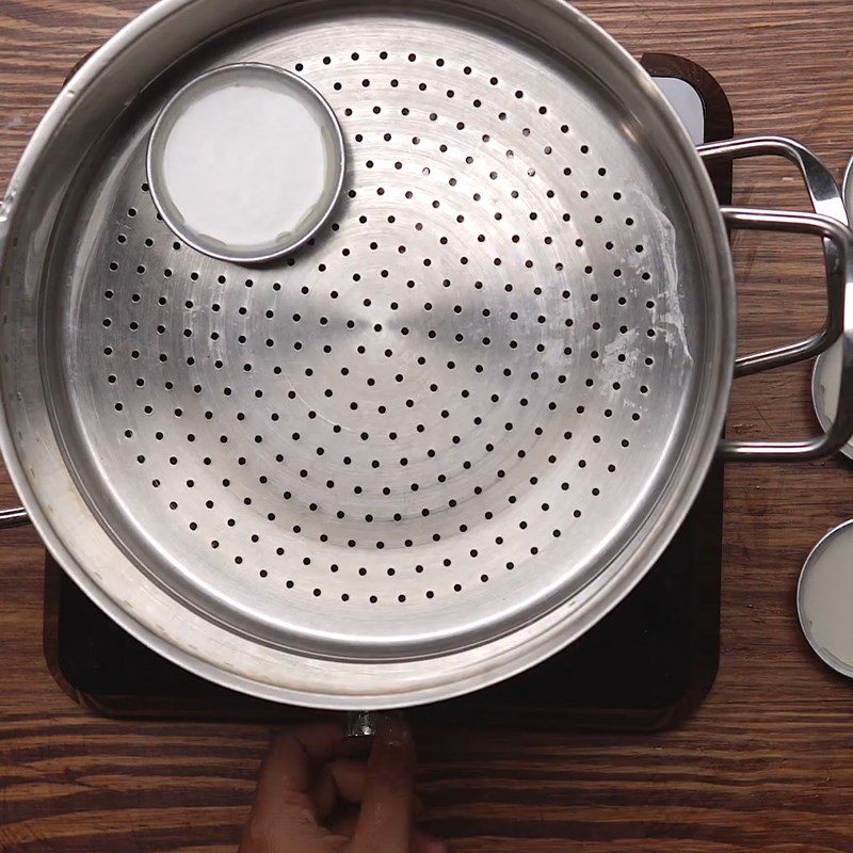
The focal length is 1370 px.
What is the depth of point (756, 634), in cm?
57.8
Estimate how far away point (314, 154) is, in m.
0.516
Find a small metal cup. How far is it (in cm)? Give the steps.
Pixel: (226, 163)
Edge pixels: (175, 231), (320, 95)
Size in pixels = sqrt((320 - 175)^2 + (231 - 95)^2) = 199 px
Actual size: about 7.5 cm
Depth = focal length * actual size / size in pixels = 1370 * 7.5 / 199 = 51.6 cm
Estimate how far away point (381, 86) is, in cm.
52.3
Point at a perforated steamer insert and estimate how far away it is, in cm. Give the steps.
Pixel: (390, 358)
Edge pixels: (177, 582), (609, 124)
Size in pixels = sqrt((609 - 177)^2 + (582 - 124)^2) = 630 px
Actual size: about 24.0 cm
Depth = focal length * actual size / size in pixels = 1370 * 24.0 / 630 = 52.2 cm
